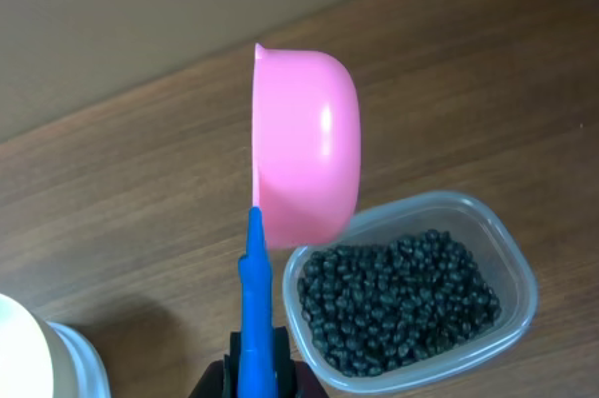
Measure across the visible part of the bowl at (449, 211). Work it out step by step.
Real size ~ 12.2 cm
Edge pixels: (380, 205), (438, 378)
Size in the image = sqrt((438 - 380)**2 + (378 - 205)**2) = 182 px
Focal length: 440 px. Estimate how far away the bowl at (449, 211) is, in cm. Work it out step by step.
Depth = focal length * real size / size in the image = 440 * 12.2 / 182 = 29.5 cm
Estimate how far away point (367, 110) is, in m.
0.442
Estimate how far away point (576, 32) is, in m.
0.429
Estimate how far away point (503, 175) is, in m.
0.386
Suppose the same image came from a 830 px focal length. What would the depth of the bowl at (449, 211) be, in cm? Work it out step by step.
Depth = focal length * real size / size in the image = 830 * 12.2 / 182 = 55.6 cm
